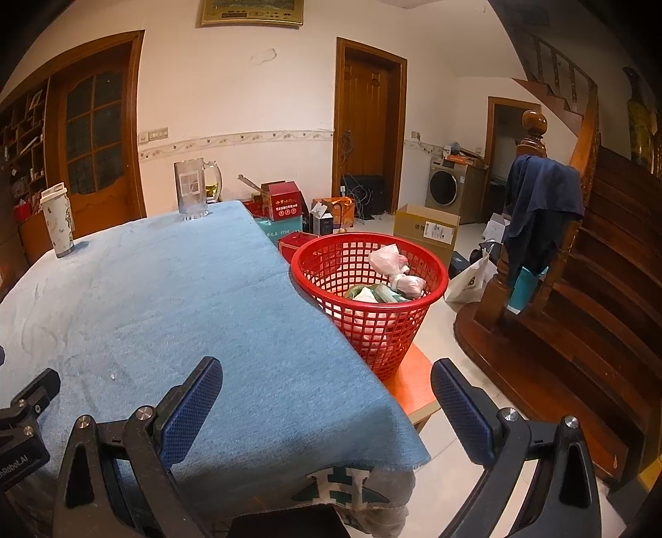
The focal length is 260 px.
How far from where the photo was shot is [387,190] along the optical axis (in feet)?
10.080

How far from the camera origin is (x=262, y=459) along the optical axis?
0.134 m

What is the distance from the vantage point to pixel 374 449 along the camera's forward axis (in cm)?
17.7

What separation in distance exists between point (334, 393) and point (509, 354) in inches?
50.34

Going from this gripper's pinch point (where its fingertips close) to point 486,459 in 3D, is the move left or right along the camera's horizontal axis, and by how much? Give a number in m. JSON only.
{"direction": "right", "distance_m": 0.047}

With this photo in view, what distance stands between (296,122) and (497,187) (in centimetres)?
310.9

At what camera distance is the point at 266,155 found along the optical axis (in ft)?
6.812

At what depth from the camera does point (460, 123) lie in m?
2.821

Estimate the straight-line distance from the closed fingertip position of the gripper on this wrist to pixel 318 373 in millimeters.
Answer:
75

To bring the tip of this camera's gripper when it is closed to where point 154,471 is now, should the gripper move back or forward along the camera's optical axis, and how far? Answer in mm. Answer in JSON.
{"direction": "back", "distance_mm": 91}

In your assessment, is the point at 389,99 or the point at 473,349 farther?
the point at 389,99

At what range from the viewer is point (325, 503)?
0.639 feet

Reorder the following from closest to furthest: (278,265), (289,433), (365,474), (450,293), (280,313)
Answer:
(289,433), (365,474), (280,313), (278,265), (450,293)

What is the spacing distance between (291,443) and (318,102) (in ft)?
8.718

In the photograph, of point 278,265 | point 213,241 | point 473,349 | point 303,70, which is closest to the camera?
point 278,265

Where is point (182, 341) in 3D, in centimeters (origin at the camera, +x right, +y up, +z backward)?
(-13.9, -5.4, -21.2)

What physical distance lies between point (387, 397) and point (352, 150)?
2.957 metres

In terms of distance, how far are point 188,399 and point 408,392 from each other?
1.168ft

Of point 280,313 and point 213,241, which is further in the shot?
point 213,241

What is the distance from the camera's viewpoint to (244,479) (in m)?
0.127

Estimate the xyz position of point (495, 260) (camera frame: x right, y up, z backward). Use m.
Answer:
(1.022, 0.150, -1.293)

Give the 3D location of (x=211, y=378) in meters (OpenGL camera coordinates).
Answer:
(-0.048, -0.039, -0.094)

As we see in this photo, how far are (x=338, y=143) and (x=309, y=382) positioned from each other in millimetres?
2662

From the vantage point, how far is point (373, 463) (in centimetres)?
18.2

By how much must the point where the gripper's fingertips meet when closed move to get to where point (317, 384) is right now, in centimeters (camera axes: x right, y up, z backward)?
(-0.8, -4.0, -5.7)

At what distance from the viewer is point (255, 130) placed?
1.897 metres

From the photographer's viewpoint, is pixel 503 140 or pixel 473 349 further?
pixel 503 140
